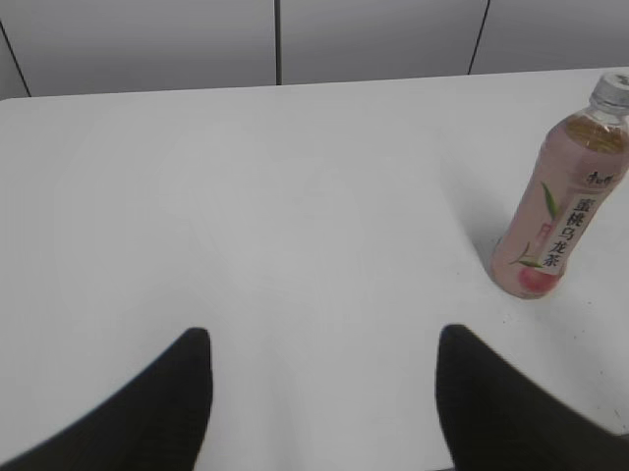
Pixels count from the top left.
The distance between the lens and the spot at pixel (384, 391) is 0.366 m.
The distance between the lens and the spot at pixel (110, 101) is 0.644 m.
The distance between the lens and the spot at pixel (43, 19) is 0.653 m.
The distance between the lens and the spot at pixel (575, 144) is 0.339 m.
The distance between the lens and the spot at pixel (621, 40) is 0.813 m.
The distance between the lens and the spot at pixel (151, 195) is 0.514 m.
